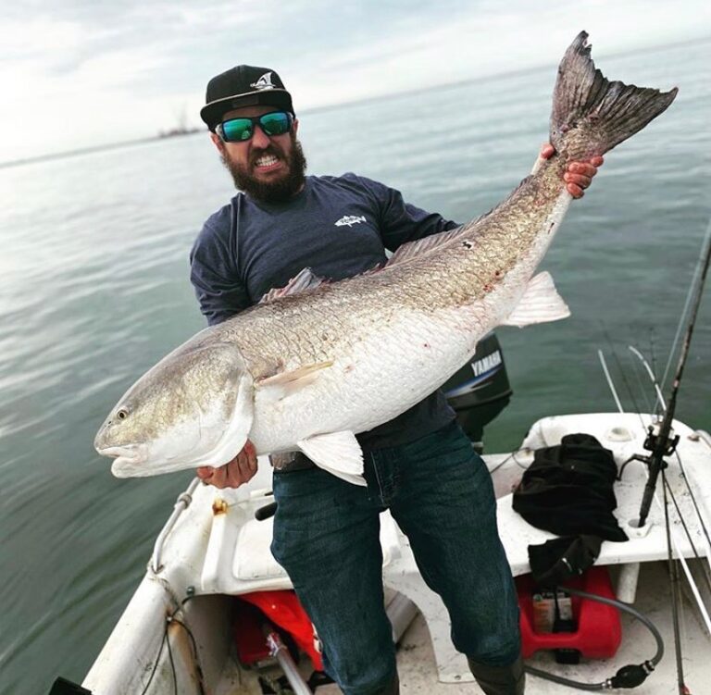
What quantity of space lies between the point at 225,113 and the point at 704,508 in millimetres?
3202

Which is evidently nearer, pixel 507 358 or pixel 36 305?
pixel 507 358

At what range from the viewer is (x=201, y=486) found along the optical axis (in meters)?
4.49

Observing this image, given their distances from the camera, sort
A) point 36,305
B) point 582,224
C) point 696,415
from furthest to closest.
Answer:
point 36,305 > point 582,224 > point 696,415

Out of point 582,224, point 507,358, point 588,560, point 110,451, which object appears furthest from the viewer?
point 582,224

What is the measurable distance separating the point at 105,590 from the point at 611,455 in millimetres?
4798

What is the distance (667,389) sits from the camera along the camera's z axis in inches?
280

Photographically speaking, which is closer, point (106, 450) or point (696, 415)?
point (106, 450)

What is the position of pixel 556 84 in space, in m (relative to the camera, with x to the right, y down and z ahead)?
(0.86, -1.13, 2.67)

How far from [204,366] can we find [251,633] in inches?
95.2

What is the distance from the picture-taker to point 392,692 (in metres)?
2.78

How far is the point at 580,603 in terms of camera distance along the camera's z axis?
3402mm

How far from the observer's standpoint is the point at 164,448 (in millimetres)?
2180

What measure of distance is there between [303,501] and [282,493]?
0.10 metres

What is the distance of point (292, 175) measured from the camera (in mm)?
2848

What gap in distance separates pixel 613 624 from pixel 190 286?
45.4 ft

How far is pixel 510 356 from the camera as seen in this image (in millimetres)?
8664

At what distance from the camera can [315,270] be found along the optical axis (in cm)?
274

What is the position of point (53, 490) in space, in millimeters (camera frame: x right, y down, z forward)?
(-3781, 1783, 7773)

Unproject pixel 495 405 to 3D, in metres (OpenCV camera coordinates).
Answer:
(1.19, 0.49, 5.25)

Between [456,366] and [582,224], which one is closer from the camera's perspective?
[456,366]

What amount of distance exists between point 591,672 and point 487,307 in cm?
230

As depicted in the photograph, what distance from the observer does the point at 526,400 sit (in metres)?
7.68
